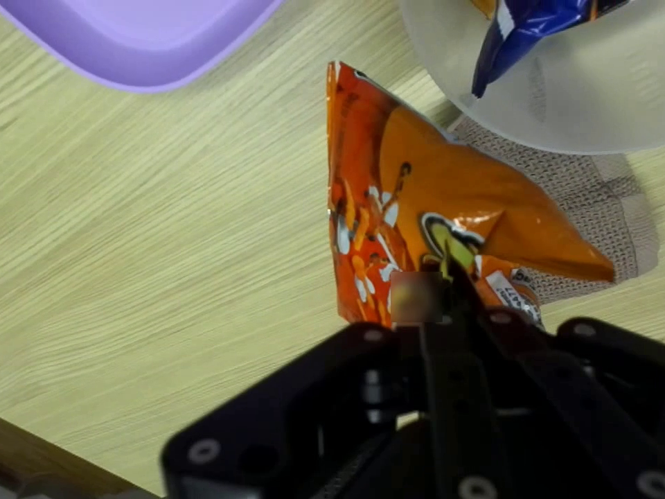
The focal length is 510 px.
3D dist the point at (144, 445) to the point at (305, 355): 672 millimeters
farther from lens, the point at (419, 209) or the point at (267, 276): the point at (267, 276)
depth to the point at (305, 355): 115 millimeters
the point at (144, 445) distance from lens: 692 millimeters
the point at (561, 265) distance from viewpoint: 138 millimeters
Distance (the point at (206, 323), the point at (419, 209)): 396 millimeters
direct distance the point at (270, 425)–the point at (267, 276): 366 millimeters
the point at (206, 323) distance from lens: 511 millimeters
